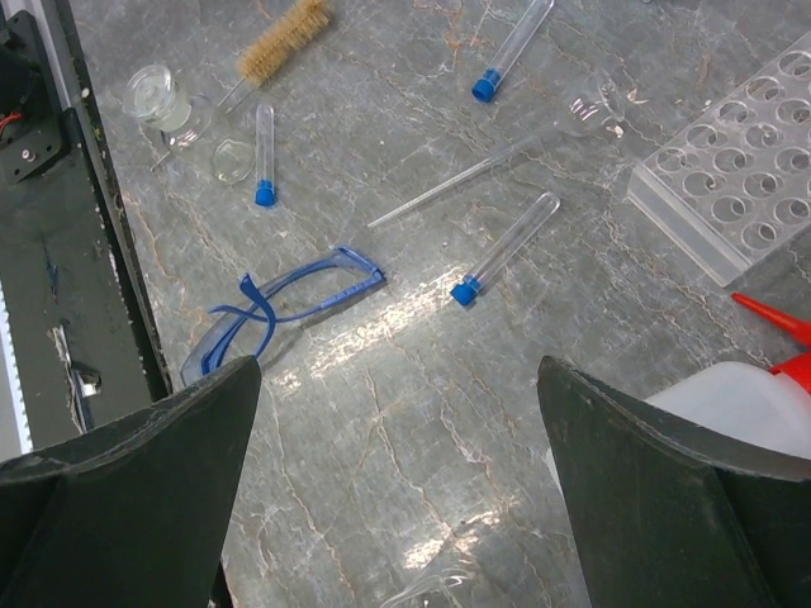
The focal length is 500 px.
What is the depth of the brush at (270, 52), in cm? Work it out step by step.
Actual size ~ 2.7 cm
Opposite edges: (258, 38), (282, 64)
Apparent size = sqrt((282 - 258)**2 + (64 - 38)**2) = 35 px
Distance = focal length * actual size / apparent size = 500 * 2.7 / 35 = 38.6 cm
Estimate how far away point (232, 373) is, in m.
0.131
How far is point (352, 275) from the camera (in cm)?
33.6
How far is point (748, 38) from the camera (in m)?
0.292
